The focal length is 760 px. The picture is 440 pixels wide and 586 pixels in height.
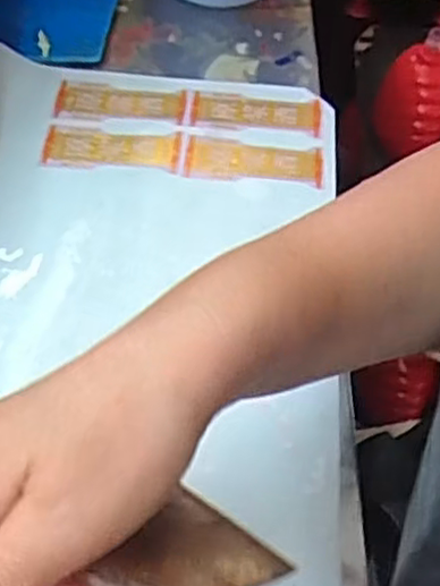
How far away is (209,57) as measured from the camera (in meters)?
0.580

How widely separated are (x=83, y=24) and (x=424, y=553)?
461 millimetres

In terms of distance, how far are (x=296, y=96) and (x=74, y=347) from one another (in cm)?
25.3

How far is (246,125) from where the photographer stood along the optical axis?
0.539 meters

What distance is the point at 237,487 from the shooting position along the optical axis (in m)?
0.385

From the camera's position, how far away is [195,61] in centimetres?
57.4

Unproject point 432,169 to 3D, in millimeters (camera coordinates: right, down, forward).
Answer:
(94, -54, 342)

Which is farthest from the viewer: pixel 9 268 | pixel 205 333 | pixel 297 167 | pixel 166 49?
pixel 166 49

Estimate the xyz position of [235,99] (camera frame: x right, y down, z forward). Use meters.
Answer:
(0.011, -0.136, 0.553)

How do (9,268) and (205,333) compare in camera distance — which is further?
(9,268)

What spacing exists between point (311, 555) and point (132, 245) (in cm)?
21.4

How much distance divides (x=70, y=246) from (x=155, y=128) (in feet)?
0.378

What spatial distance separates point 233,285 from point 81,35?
0.376 meters

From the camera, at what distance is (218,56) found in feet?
1.905

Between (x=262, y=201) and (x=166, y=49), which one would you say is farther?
(x=166, y=49)

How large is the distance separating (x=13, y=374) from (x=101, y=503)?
22.8 cm

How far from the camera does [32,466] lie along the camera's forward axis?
21.2 centimetres

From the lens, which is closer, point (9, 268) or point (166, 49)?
point (9, 268)

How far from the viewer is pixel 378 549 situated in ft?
1.172

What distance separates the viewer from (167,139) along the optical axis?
52.8 centimetres

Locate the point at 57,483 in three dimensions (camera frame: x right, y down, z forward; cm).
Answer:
(-4.6, 5.4, 21.2)

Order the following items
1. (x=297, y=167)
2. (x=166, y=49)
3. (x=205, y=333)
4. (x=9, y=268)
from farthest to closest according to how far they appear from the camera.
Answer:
1. (x=166, y=49)
2. (x=297, y=167)
3. (x=9, y=268)
4. (x=205, y=333)

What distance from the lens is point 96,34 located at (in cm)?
56.8
